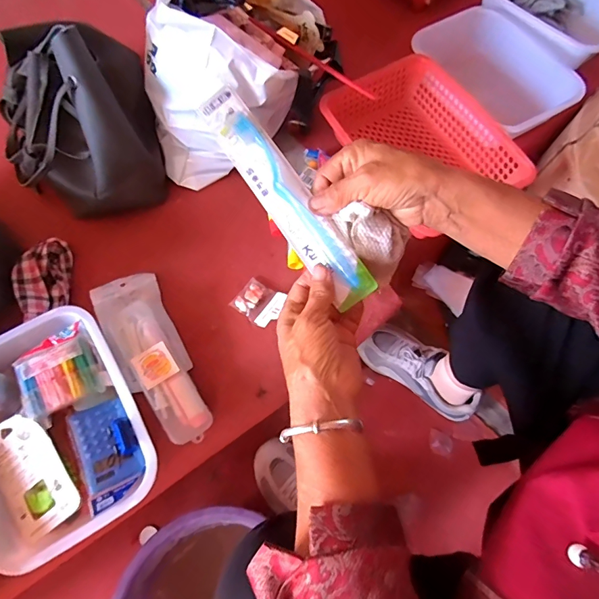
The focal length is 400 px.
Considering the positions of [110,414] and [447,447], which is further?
[447,447]

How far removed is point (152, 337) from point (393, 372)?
0.427 metres

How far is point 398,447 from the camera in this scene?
74.1 centimetres

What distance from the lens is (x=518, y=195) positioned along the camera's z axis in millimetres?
310

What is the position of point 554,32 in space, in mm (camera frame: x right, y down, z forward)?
(481, -504, 746)

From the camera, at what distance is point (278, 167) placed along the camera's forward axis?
34.4cm

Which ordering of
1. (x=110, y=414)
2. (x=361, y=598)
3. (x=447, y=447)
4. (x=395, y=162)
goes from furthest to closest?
(x=447, y=447)
(x=110, y=414)
(x=395, y=162)
(x=361, y=598)

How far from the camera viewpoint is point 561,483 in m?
0.254

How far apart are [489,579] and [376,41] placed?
6.074 feet

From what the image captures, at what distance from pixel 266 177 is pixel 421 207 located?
0.135 m

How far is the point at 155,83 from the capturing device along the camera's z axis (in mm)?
617

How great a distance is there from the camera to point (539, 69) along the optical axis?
0.766 m

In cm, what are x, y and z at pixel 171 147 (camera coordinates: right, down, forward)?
(-22.4, -26.5, 69.2)

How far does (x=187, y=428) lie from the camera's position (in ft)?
1.806

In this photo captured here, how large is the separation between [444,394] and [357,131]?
510 mm

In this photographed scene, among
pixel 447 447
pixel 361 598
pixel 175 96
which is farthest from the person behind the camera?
pixel 447 447

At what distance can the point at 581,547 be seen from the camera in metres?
0.216

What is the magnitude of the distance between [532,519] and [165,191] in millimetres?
700

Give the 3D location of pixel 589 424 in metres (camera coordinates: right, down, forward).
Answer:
(0.203, 0.088, 0.277)

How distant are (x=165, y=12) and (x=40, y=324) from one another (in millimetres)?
454

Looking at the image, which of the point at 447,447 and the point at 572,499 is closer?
the point at 572,499

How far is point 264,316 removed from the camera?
0.601m

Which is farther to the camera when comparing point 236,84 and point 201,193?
point 201,193
